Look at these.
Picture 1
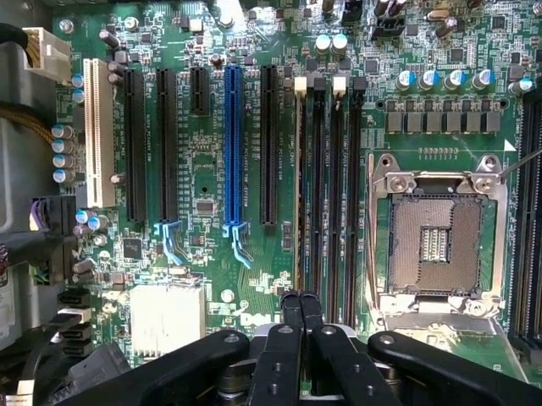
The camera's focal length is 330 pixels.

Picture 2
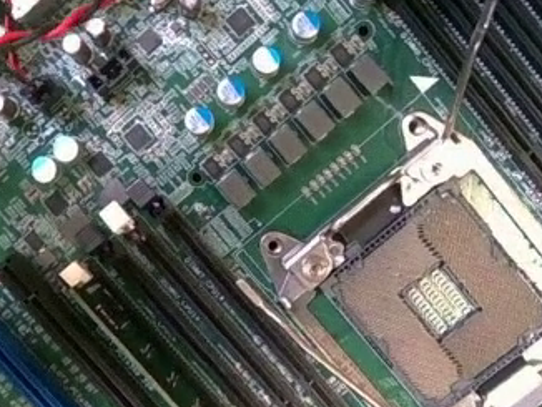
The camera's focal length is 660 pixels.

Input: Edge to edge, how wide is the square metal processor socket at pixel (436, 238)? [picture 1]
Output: About 4.9 cm.
